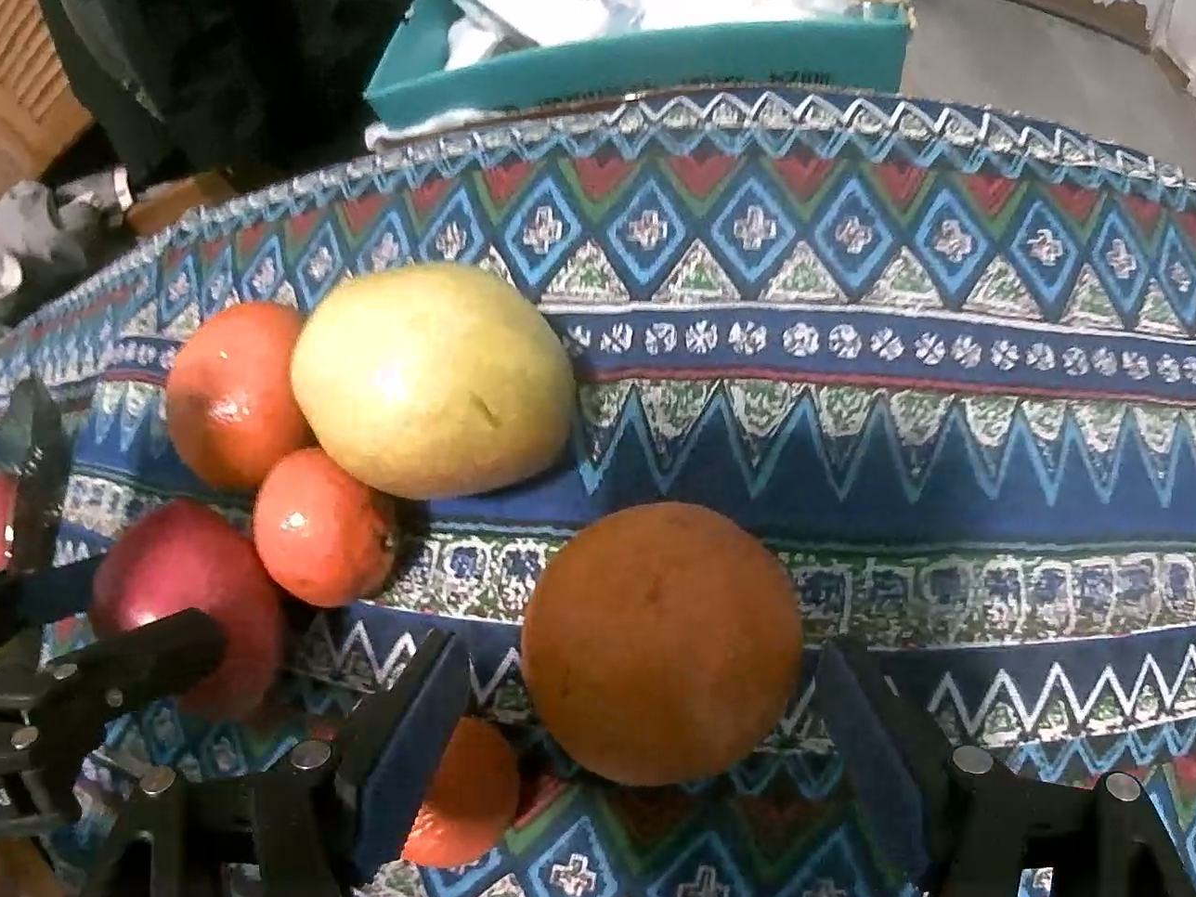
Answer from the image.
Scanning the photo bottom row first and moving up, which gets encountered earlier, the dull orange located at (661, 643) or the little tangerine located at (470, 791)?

the little tangerine

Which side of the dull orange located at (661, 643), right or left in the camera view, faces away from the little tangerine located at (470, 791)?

right

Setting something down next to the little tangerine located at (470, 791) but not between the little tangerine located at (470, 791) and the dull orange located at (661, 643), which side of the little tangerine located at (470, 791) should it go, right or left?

left

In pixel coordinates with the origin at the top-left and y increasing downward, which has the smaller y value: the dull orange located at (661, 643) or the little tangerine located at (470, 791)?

the dull orange

